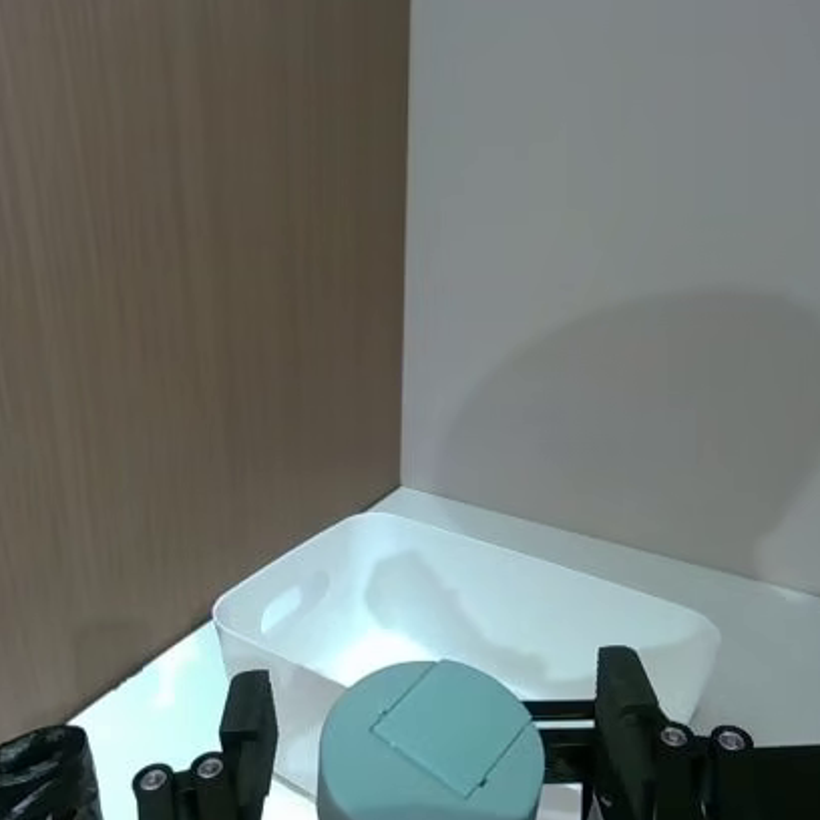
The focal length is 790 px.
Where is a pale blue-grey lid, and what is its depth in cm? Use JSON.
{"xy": [429, 746], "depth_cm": 16.4}
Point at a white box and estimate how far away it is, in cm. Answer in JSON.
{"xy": [380, 591], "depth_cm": 66.9}
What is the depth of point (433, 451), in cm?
92.7
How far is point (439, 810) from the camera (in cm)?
15.6
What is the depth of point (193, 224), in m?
0.60
